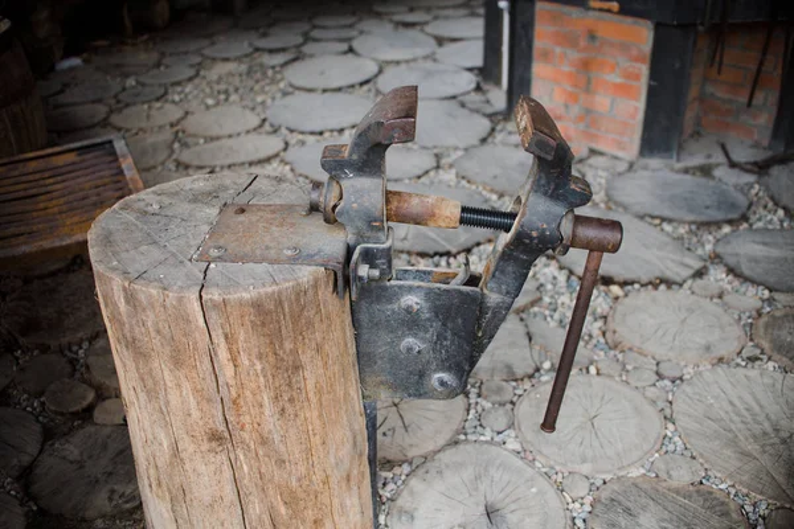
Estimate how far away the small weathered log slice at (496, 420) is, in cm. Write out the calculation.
Edges: (480, 419), (513, 419)
True size ≈ 10.6 cm
Apparent size = 513 - 480 = 33 px
Focal length ≈ 700 px
Depth = focal length · true size / apparent size = 700 · 10.6 / 33 = 224.8 cm
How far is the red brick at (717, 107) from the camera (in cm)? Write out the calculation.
Edges: (701, 106), (737, 107)
True size ≈ 20.1 cm
Apparent size = √((737 - 701)² + (107 - 106)²) = 36 px
Depth = focal length · true size / apparent size = 700 · 20.1 / 36 = 390.8 cm
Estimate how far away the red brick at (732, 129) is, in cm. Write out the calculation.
Edges: (699, 122), (757, 132)
True size ≈ 32.8 cm
Apparent size = √((757 - 699)² + (132 - 122)²) = 59 px
Depth = focal length · true size / apparent size = 700 · 32.8 / 59 = 389.2 cm
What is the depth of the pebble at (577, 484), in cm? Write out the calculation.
Edges: (562, 486), (590, 486)
True size ≈ 8.1 cm
Apparent size = 590 - 562 = 28 px
Depth = focal length · true size / apparent size = 700 · 8.1 / 28 = 202.5 cm
